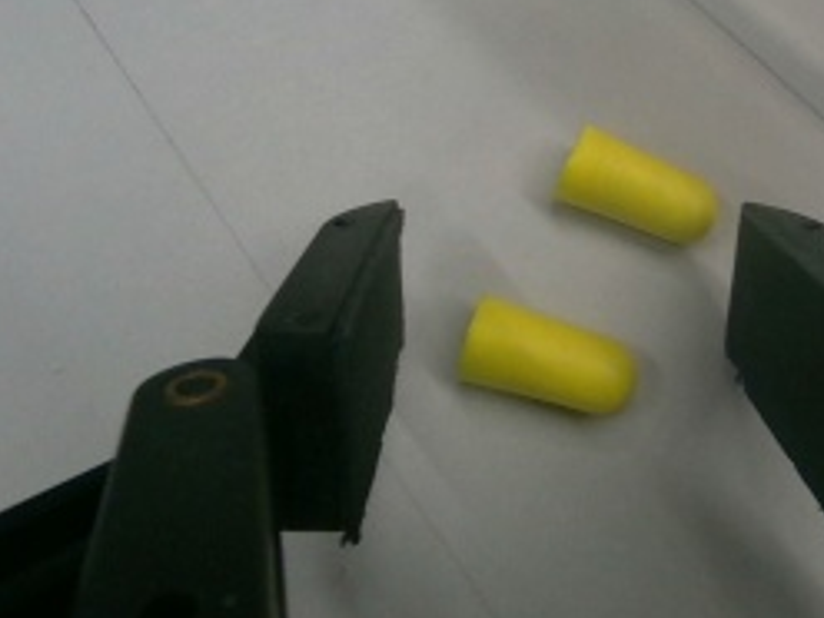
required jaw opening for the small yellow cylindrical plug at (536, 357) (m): 0.011
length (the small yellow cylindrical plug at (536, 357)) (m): 0.024
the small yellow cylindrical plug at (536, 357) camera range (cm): 9.8
